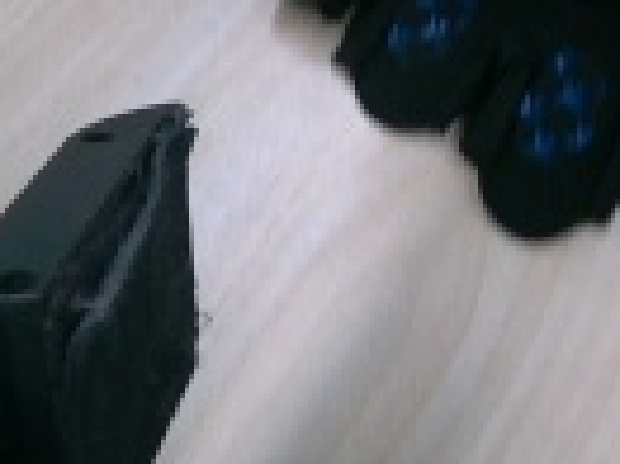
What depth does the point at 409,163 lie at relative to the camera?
0.542 ft

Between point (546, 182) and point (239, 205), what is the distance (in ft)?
0.16

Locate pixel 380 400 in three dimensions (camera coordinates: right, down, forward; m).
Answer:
(0.011, 0.024, 0.151)

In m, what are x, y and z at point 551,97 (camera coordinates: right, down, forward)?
(0.038, -0.021, 0.159)

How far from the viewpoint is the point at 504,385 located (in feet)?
0.50

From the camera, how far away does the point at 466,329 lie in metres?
0.15

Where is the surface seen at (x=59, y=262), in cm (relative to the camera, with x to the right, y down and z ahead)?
(-1.7, 0.2, 7.1)

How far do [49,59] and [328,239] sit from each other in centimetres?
5.6

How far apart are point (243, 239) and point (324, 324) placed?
0.02 m

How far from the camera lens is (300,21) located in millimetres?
176

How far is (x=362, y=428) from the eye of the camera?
149mm

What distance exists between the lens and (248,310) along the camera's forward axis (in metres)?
0.16

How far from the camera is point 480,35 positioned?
165 mm

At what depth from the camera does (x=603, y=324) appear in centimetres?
15.5

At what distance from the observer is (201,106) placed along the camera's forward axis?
0.17 metres
